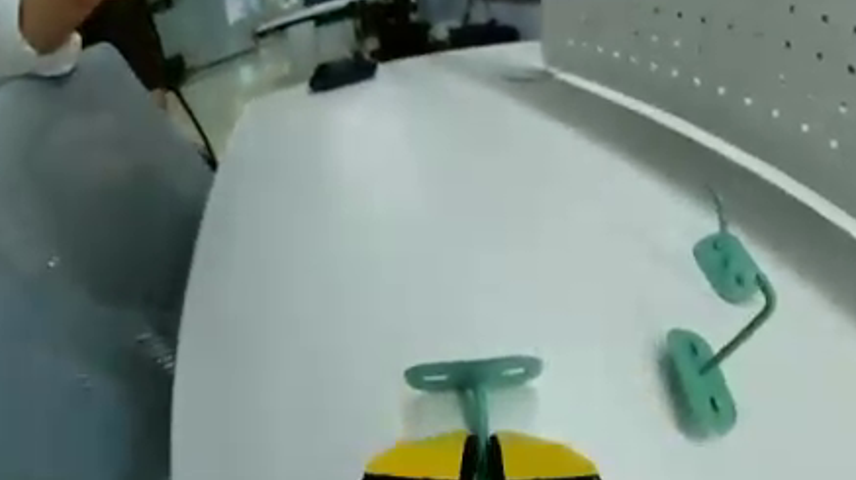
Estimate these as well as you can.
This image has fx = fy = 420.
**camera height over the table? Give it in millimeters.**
About 123 mm

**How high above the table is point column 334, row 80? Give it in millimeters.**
About 15 mm

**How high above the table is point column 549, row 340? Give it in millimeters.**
About 0 mm

